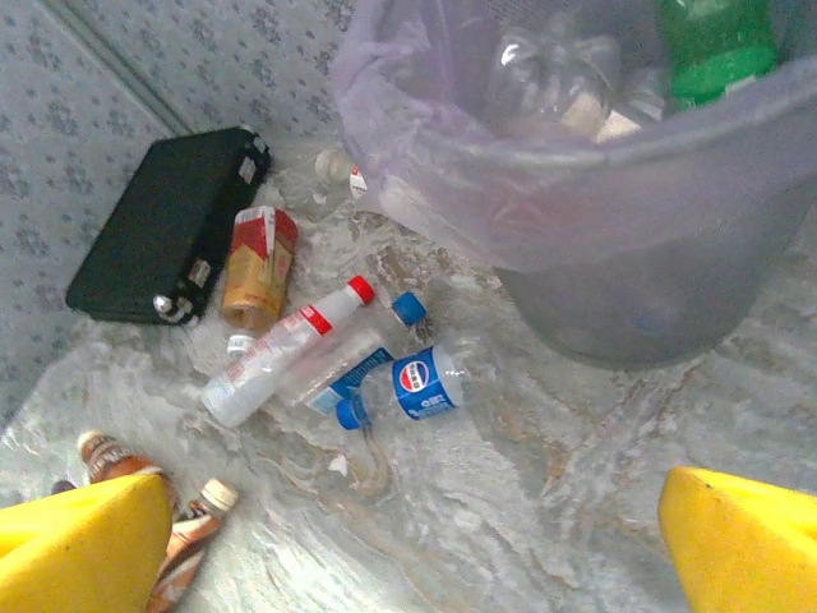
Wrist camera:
Would nudging the camera leftward bring the green bottle near x=719, y=41 closer to the middle of the view?
a) no
b) yes
a) no
Should someone who says the green bottle near x=719, y=41 appears right of the gripper in the wrist camera view be corrected?
a) yes
b) no
b) no
